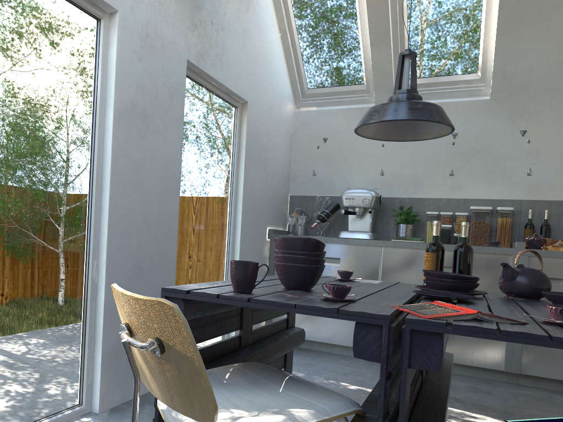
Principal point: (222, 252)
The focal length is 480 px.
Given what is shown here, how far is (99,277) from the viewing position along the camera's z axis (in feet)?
8.40

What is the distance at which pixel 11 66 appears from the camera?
206cm

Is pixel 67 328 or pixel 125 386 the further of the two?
pixel 125 386

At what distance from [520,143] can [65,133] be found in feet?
12.4

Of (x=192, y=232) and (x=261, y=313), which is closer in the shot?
(x=261, y=313)

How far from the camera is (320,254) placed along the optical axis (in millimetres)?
1878

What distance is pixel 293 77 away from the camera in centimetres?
484

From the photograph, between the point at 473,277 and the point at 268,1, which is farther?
the point at 268,1

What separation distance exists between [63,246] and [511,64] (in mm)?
3868

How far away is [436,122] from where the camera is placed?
1995mm

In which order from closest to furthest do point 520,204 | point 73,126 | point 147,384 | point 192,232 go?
point 147,384
point 73,126
point 192,232
point 520,204

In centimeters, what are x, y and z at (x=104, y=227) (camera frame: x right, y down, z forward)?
(-62, -13, 255)

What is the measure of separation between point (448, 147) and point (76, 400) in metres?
3.81

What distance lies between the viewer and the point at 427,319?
51.8 inches

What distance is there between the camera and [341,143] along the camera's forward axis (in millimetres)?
4818

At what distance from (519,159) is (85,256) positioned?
147 inches

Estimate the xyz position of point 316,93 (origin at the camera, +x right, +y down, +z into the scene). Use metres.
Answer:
(0.99, -1.63, 4.94)

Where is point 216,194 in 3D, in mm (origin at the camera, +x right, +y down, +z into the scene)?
(-40, -448, 3760)

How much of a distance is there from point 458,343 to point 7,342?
10.9 feet

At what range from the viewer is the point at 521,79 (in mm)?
4026

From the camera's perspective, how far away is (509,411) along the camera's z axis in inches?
120

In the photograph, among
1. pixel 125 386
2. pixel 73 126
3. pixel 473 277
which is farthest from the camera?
pixel 125 386

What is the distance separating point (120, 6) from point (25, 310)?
163cm
